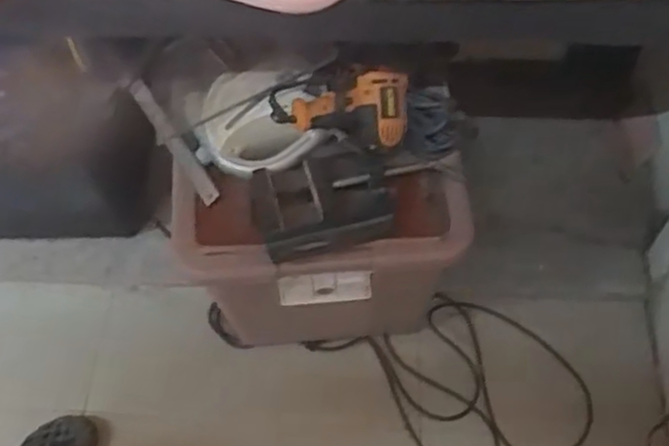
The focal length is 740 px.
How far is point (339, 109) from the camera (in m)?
1.007
